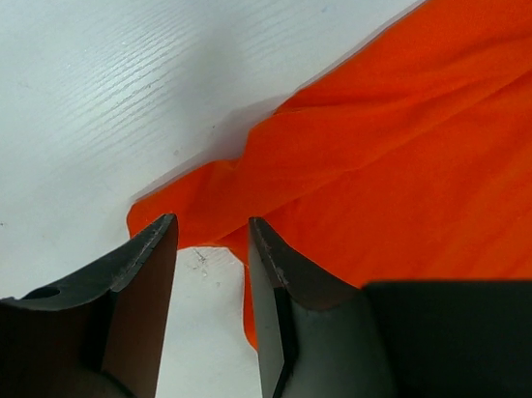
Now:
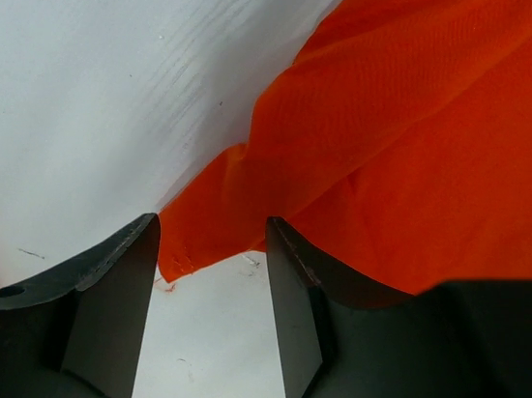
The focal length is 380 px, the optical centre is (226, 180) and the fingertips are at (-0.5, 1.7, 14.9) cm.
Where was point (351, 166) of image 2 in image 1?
[298, 193]
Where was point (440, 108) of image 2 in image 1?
[360, 167]
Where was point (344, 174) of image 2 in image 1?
[293, 198]
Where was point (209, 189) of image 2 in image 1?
[191, 189]
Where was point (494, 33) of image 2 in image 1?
[399, 128]
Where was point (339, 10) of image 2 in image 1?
[313, 86]
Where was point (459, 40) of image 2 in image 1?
[380, 126]
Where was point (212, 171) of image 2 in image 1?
[197, 175]
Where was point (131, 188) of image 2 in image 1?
[115, 176]
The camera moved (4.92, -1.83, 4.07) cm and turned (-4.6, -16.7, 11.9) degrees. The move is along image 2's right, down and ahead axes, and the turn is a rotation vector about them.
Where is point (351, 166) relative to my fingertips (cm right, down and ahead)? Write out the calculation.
Same point in image 1: (298, 193)
Lens distortion: small
With the camera's turn undone = (298, 193) rotated by (4.6, 16.7, -11.9) degrees = (421, 133)
Disparity in x = 421 - 351 = 70 px
Pixels from centre = 421 - 226 = 195 px
Depth = (focal length * move right - pixels from centre * move ahead) / disparity = (380 * 4.92 - 195 * 4.07) / 70 = (1869.6 - 793.65) / 70 = 1075.95 / 70 = 15.4 cm
Right of the camera = (x - centre x) * depth / focal length = (351 - 226) * 15.4 / 380 = 5.1 cm
Down from the camera = (y - centre y) * depth / focal length = (166 - 180) * 15.4 / 380 = -0.6 cm
From the fingertips = (right, down, depth) - fingertips = (5.1, -0.6, 15.4) - (-0.5, 1.7, 14.9) = (5.6, -2.3, 0.5) cm
Between the fingers? no
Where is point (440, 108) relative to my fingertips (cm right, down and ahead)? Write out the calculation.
Same point in image 1: (360, 167)
Lens distortion: small
With the camera's turn undone = (360, 167) rotated by (4.6, 16.7, -11.9) degrees = (494, 86)
Disparity in x = 494 - 440 = 54 px
Pixels from centre = 494 - 226 = 268 px
Depth = (focal length * move right - pixels from centre * move ahead) / disparity = (380 * 4.92 - 268 * 4.07) / 54 = (1869.6 - 1090.76) / 54 = 778.84 / 54 = 14.4 cm
Right of the camera = (x - centre x) * depth / focal length = (440 - 226) * 14.4 / 380 = 8.1 cm
Down from the camera = (y - centre y) * depth / focal length = (108 - 180) * 14.4 / 380 = -2.7 cm
From the fingertips = (right, down, depth) - fingertips = (8.1, -2.7, 14.4) - (-0.5, 1.7, 14.9) = (8.6, -4.4, -0.5) cm
Between the fingers? no
